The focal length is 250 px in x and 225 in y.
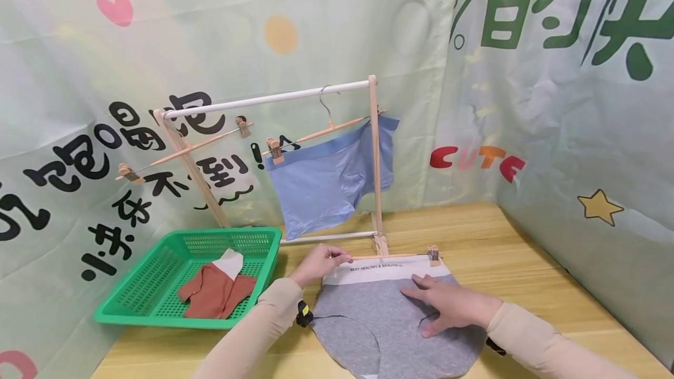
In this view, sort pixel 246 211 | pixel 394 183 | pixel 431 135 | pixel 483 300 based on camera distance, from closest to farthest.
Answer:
pixel 483 300, pixel 431 135, pixel 394 183, pixel 246 211

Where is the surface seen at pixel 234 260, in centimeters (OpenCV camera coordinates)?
(-27.3, 21.9, 68.5)

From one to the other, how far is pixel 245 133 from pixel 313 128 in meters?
0.166

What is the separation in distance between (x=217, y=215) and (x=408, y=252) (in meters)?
0.514

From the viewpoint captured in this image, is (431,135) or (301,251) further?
(301,251)

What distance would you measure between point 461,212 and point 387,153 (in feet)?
1.084

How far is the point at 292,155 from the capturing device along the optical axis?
1.583 feet

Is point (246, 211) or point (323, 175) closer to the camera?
point (323, 175)

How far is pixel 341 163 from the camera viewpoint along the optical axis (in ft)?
1.855

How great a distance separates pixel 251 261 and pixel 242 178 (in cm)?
26.3

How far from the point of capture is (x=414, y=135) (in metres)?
0.612

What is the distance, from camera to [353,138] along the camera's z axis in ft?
1.809

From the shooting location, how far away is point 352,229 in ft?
2.403

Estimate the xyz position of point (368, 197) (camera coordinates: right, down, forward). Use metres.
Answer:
(0.113, 0.030, 0.775)

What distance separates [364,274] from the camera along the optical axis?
0.597 metres

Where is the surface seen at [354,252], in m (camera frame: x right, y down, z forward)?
(0.060, 0.192, 0.676)

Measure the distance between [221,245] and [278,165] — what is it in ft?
1.409

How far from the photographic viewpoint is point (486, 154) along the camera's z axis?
0.666m

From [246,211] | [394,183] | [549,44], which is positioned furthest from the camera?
[246,211]

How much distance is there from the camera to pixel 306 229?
574 millimetres

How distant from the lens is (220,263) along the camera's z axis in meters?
0.678

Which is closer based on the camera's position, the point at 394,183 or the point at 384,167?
the point at 384,167

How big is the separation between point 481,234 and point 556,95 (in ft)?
1.270
